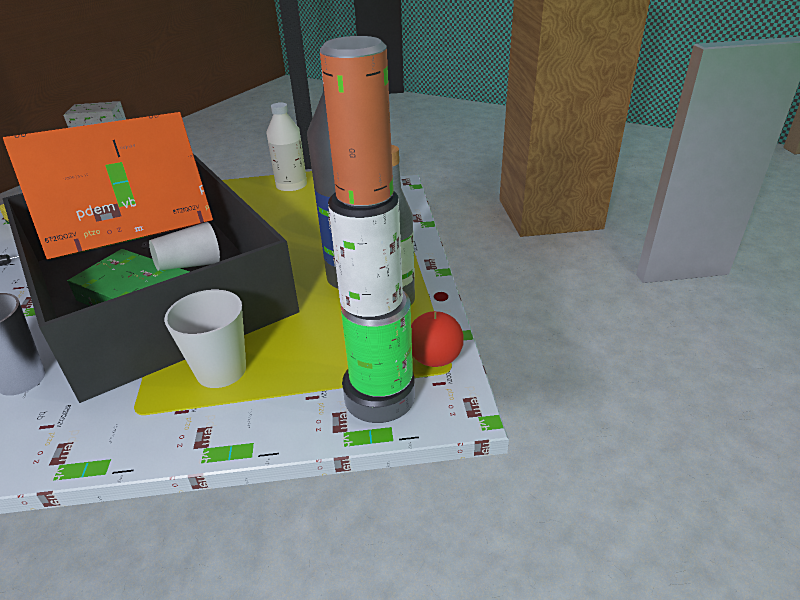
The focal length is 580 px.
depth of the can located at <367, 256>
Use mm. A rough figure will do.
538 mm

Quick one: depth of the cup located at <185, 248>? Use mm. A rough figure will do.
852 mm

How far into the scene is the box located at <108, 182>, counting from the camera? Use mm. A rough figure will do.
802 mm

